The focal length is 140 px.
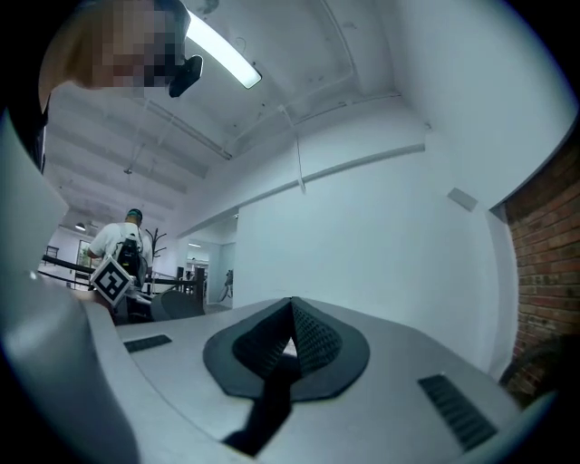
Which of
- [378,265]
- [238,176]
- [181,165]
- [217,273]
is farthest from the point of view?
[217,273]

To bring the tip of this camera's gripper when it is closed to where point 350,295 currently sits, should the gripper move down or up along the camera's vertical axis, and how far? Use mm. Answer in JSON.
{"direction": "down", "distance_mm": 433}

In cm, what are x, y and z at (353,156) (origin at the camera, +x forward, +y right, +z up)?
(114.0, 58.6, 70.3)

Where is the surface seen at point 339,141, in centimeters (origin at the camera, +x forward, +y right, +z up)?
(126.0, 50.2, 94.0)

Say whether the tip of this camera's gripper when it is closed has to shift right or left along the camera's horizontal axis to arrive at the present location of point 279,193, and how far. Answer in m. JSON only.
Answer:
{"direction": "left", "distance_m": 0.136}

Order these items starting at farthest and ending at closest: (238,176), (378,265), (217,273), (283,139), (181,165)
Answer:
(217,273) > (181,165) > (238,176) > (283,139) > (378,265)

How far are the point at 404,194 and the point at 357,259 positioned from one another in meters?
0.64

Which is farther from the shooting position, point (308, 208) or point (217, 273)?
point (217, 273)

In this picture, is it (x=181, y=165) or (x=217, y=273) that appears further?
(x=217, y=273)

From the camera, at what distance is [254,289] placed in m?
1.39

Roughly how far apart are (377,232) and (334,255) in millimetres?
371

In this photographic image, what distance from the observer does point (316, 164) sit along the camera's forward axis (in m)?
1.34

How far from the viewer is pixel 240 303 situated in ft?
4.73

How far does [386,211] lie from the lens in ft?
3.02

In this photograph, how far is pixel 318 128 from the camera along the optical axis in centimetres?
146.1

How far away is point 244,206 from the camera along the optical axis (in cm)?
183.2

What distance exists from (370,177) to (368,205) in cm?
26.8

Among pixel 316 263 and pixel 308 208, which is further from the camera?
pixel 308 208

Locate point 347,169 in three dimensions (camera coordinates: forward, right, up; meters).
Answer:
(1.168, 0.519, 0.566)

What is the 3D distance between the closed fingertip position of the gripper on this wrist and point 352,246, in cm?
101.3

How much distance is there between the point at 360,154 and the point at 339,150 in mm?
224

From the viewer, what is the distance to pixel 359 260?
3.109 ft

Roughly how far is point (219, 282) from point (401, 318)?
4901 millimetres

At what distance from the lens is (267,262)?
1379 millimetres

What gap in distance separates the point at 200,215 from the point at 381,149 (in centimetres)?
309.8

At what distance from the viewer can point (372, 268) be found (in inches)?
34.78

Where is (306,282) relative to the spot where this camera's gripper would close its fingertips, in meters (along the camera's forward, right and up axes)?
(1.008, 0.132, -0.389)
